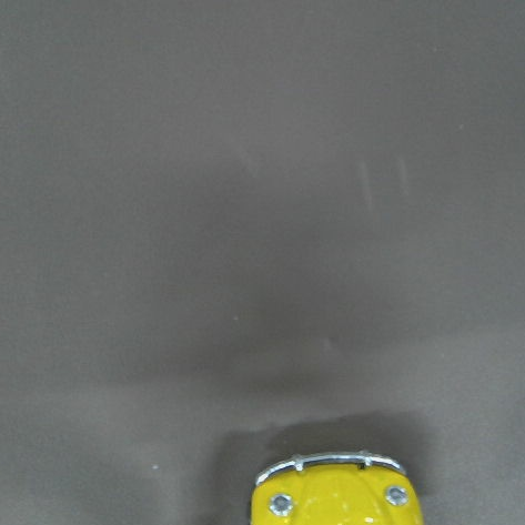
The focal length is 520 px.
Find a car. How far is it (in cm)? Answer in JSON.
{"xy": [337, 491], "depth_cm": 13.6}
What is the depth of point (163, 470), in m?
0.149
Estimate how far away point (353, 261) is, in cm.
15.4
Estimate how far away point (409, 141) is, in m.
0.154
